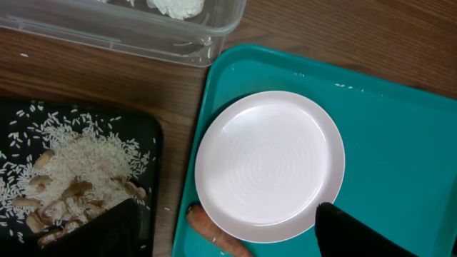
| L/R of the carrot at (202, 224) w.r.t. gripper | left |
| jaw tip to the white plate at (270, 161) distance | 0.204 meters |
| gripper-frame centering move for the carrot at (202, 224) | 0.031 meters to the left, then 0.144 meters down |
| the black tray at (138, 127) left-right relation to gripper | left |
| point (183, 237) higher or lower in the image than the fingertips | lower |
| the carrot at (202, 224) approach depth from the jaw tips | 0.120 meters |
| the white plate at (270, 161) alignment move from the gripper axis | 0.052 meters to the right, then 0.093 meters down |
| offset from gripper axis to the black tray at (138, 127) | 0.102 meters to the left, then 0.041 meters down |
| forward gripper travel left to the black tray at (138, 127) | 0.164 meters |
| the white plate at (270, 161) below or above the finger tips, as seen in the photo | above |
